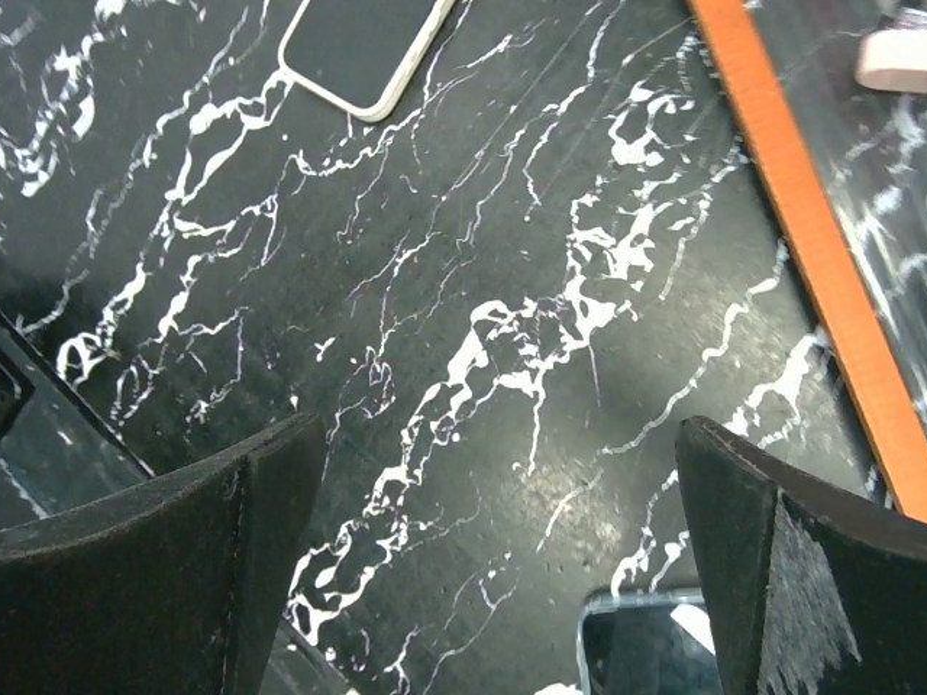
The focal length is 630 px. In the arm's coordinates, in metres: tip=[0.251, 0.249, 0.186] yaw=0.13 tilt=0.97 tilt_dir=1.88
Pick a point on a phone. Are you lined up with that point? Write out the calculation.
Phone: pixel (355, 42)
Where the gripper would land if it went straight down: (595, 412)
Offset right in the image ≈ -0.126 m
Offset up in the image ≈ 0.202 m
Image right, in the arm's axes = (cos(yaw), sin(yaw)) = (cos(0.13), sin(0.13)) = (0.992, 0.130)
Image up, in the arm's axes = (-sin(yaw), cos(yaw)) = (-0.130, 0.992)
Move = offset right × image right + offset up × image up = -0.126 × (0.992, 0.130) + 0.202 × (-0.130, 0.992) = (-0.151, 0.184) m
Target = tip + move = (0.251, 0.249) + (-0.151, 0.184) = (0.100, 0.433) m
Length of the move = √((-0.151)² + 0.184²) = 0.238 m
Lined up (within 0.02 m)? 0.238 ≥ 0.02, so no
